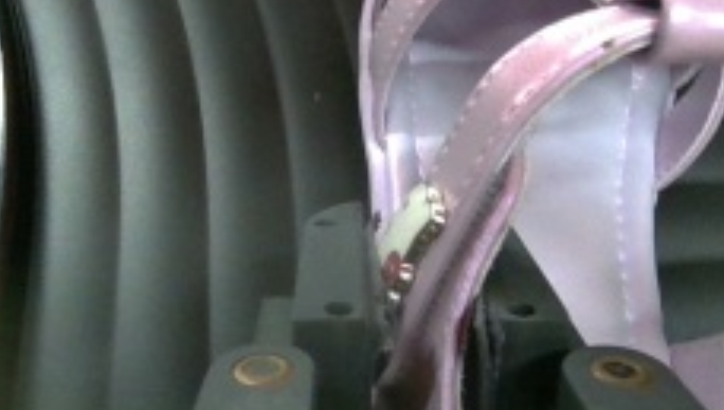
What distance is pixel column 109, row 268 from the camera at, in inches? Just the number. 5.5
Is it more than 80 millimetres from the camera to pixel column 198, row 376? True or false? True
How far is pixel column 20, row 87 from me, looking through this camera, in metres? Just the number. 0.150
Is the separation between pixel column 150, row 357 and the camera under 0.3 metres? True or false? True
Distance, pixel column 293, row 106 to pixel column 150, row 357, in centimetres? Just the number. 6.4
